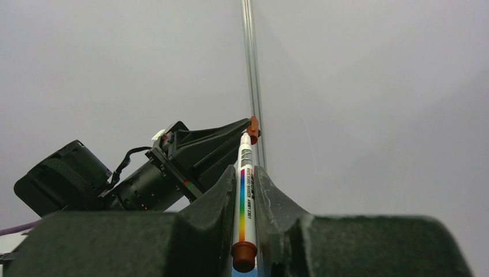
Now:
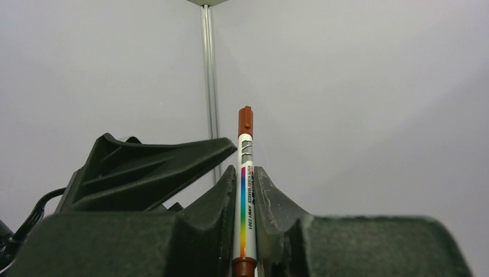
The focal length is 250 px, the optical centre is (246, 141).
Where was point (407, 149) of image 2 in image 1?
[461, 117]
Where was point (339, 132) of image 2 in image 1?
[383, 101]
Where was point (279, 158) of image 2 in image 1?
[319, 130]
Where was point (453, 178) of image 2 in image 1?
out of view
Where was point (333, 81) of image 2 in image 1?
[376, 46]
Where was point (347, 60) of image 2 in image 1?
[393, 21]
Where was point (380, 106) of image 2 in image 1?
[430, 70]
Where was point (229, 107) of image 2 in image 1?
[269, 80]
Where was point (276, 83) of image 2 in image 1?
[316, 53]
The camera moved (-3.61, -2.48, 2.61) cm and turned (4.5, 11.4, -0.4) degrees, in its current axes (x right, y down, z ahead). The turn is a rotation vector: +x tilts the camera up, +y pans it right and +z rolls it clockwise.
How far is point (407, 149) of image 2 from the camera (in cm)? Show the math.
Match in image 1: (461, 117)
Lens distortion: small
Corrected for the turn = (461, 117) rotated by (-4.5, -11.4, 0.4) degrees = (386, 140)
Disparity in x = 386 − 407 = -21 px
Pixels from centre = 386 − 246 = 140 px
Depth = (focal length × move right − pixels from centre × move ahead) ÷ disparity = (250 × (-3.61) − 140 × 2.61) ÷ (-21) = (-902.5 − 365.4) ÷ (-21) = -1267.9 ÷ (-21) = 60.4 cm
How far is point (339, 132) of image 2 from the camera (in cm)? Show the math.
Match in image 1: (383, 101)
Lens distortion: small
Corrected for the turn = (383, 101) rotated by (-4.5, -11.4, 0.4) degrees = (323, 124)
Disparity in x = 323 − 339 = -16 px
Pixels from centre = 323 − 246 = 77 px
Depth = (focal length × move right − pixels from centre × move ahead) ÷ disparity = (250 × (-3.61) − 77 × 2.61) ÷ (-16) = (-902.5 − 200.97) ÷ (-16) = -1103.47 ÷ (-16) = 69.0 cm
